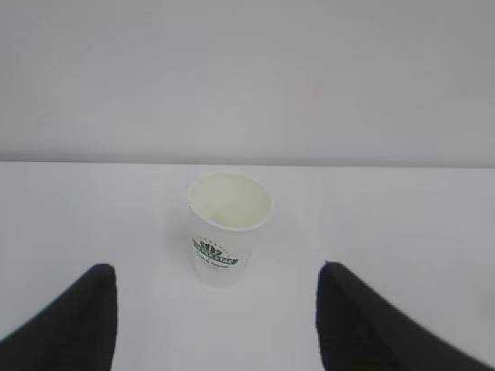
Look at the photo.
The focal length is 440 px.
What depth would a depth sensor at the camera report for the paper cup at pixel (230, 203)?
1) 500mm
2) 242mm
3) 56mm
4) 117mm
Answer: 1
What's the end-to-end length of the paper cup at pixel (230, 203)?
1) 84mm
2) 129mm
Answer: 2
